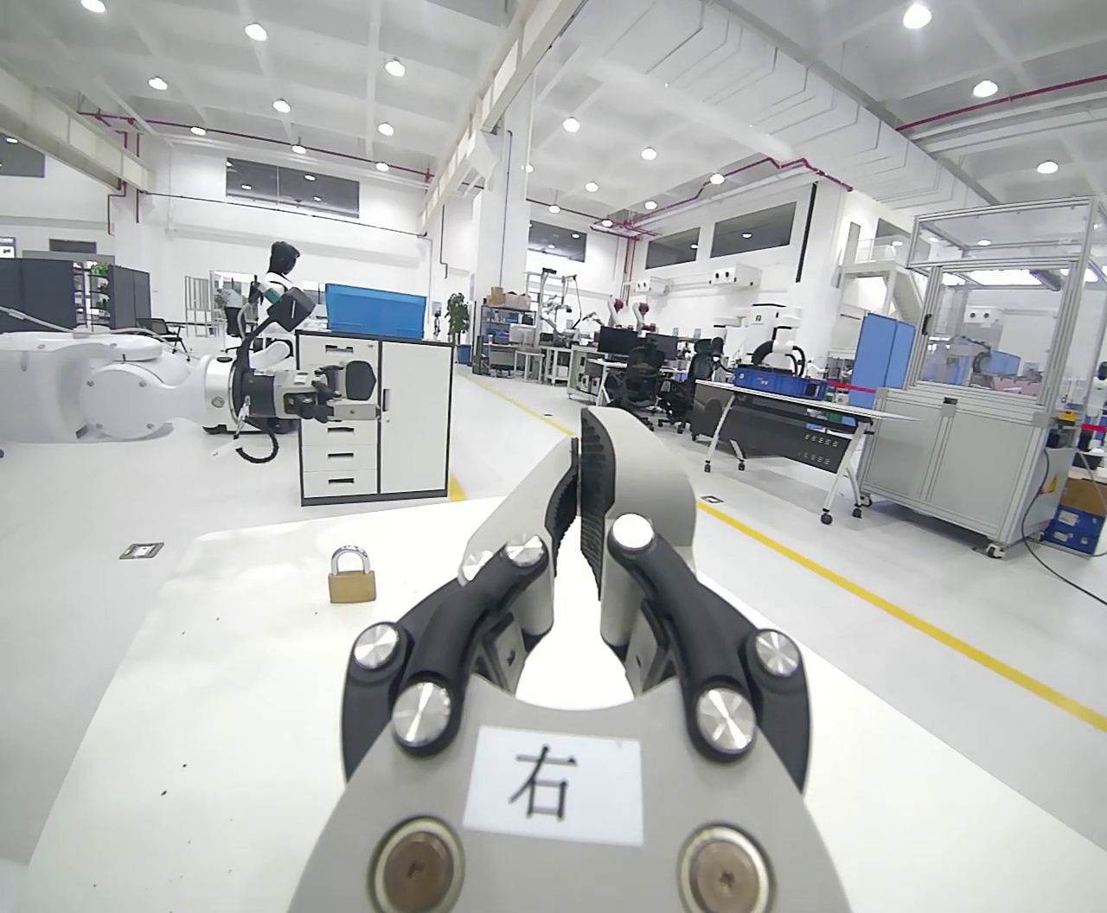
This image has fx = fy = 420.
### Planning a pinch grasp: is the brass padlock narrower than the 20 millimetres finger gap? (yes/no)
No.

